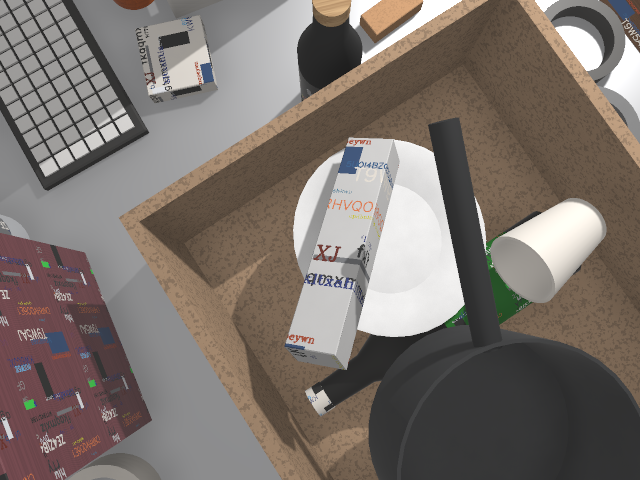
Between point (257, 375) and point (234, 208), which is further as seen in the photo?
point (234, 208)

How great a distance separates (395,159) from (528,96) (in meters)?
0.16

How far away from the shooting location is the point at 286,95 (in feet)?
2.26

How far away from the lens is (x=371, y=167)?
21.04 inches

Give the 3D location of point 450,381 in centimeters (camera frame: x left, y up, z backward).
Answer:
(-12.0, -13.0, -55.3)

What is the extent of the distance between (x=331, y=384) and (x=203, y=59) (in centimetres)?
37.6

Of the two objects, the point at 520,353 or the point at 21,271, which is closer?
the point at 21,271

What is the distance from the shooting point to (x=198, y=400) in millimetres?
650

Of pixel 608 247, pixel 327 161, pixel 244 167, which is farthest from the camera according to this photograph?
pixel 608 247

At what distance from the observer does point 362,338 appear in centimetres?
65.5

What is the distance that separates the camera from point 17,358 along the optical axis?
433mm

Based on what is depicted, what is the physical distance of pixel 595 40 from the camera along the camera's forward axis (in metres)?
0.69

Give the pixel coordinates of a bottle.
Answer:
[327,46]

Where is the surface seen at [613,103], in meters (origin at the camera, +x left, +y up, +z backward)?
(-0.323, 0.150, -0.662)

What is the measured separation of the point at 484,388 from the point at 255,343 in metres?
0.24

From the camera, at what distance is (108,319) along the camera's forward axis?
25.55 inches

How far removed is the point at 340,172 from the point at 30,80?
387 millimetres

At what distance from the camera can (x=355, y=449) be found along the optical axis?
0.64m
